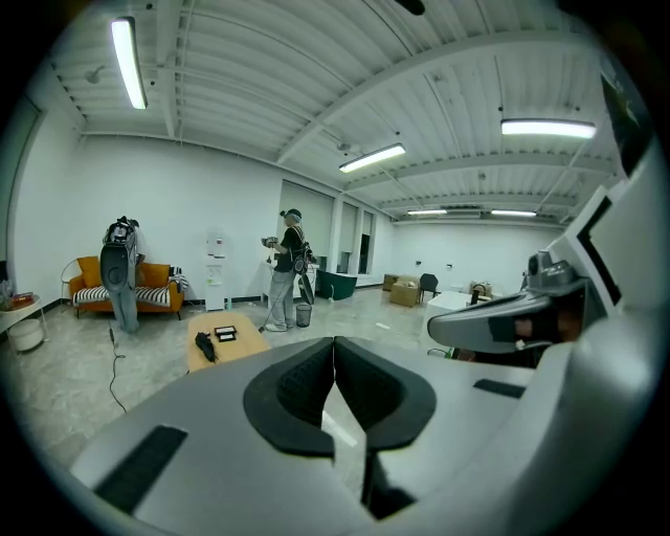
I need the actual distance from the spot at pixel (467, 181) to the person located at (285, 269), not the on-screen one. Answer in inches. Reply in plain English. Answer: The distance separating the spot at pixel (467, 181) and the person located at (285, 269) is roughly 153.7 in.
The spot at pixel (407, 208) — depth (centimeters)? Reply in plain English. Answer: The spot at pixel (407, 208) has a depth from the camera of 473.8 cm.
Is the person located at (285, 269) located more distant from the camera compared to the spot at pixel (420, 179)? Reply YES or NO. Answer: NO.
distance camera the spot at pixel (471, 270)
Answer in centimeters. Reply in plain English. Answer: Along the camera's viewing axis, the spot at pixel (471, 270) is 415.0 cm out.
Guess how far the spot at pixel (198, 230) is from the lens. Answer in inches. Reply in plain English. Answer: Along the camera's viewing axis, the spot at pixel (198, 230) is 78.7 in out.
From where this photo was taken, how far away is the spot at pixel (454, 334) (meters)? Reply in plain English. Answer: In camera coordinates, the spot at pixel (454, 334) has a depth of 0.102 m.
